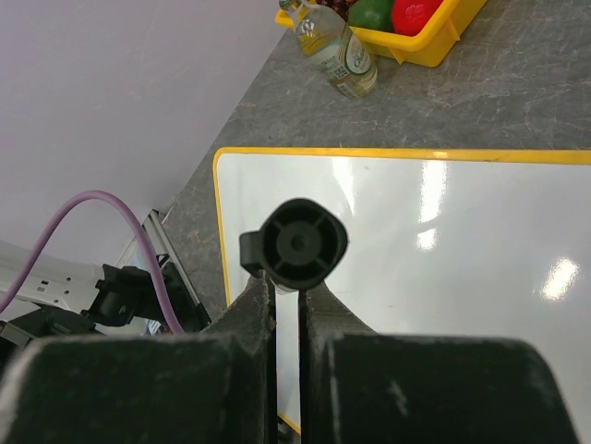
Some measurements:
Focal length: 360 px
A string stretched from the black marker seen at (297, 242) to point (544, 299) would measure 6 inches.
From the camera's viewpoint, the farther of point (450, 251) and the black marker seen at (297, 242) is point (450, 251).
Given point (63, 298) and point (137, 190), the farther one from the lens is point (137, 190).
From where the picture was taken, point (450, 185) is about 8 inches away.
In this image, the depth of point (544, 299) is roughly 7 inches.
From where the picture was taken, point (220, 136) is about 30 inches away.
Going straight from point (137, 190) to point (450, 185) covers 30 inches.
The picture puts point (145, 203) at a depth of 33 inches.
